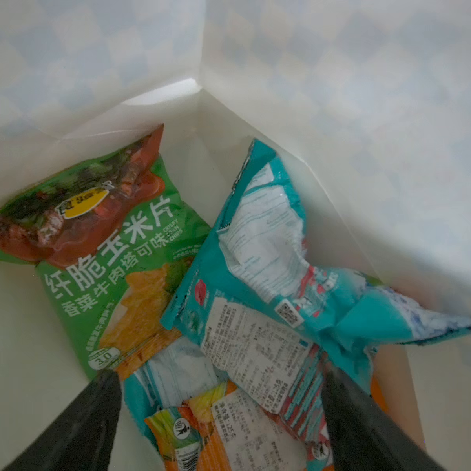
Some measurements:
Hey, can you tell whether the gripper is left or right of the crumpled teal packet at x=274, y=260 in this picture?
left

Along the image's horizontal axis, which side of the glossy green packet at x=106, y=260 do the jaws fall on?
right

